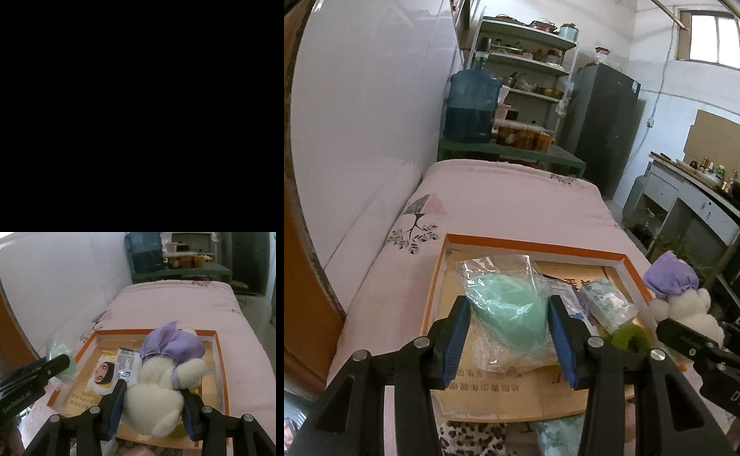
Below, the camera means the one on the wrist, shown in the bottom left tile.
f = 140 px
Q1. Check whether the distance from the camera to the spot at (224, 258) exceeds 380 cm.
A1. No

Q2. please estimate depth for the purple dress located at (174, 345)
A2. 11.2 cm

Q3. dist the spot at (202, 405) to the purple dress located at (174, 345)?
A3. 5.4 cm

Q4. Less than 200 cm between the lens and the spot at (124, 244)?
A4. Yes

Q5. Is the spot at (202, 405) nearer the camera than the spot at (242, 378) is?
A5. Yes

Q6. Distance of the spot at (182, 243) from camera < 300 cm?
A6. Yes

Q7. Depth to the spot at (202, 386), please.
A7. 20.8 cm

